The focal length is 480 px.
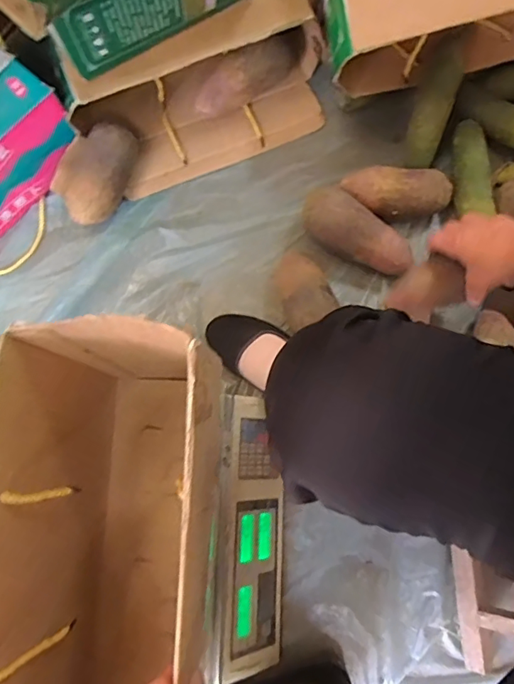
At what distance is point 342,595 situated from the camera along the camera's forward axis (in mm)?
646

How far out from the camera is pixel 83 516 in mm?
512

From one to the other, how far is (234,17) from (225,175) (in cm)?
21.0

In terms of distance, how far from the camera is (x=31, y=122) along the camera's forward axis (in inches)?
25.26

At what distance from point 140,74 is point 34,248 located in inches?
11.84

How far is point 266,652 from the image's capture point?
1.969ft

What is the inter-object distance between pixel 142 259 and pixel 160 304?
75mm

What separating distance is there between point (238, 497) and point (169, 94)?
619mm

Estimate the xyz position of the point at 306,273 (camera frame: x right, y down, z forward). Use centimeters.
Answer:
(6.8, -9.5, 65.5)

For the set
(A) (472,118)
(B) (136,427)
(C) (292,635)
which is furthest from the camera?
(A) (472,118)

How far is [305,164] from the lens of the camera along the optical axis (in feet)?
2.52

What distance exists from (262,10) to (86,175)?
1.110 feet

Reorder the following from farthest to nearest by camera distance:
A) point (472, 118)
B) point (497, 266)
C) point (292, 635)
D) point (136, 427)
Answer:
1. point (472, 118)
2. point (292, 635)
3. point (136, 427)
4. point (497, 266)

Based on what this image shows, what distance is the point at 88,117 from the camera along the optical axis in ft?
2.52

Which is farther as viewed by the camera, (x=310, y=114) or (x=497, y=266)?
(x=310, y=114)

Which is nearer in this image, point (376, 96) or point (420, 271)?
point (420, 271)

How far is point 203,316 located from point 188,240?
12.2 centimetres

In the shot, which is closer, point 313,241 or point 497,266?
point 497,266

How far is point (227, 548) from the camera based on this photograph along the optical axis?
577 millimetres

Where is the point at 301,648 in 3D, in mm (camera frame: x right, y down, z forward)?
(59, 400, 621)

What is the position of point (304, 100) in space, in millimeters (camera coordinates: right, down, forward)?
(77, -395, 778)

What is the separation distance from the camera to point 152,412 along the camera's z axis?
0.58 metres

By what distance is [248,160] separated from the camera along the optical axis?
0.77 m
